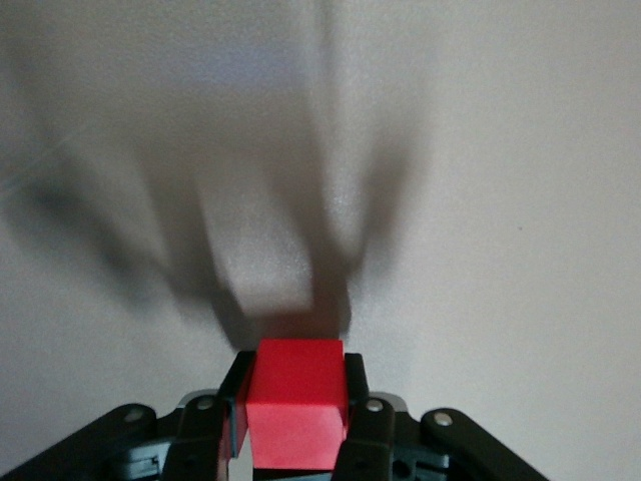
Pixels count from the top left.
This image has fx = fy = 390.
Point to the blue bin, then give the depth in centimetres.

I can't see the blue bin here.

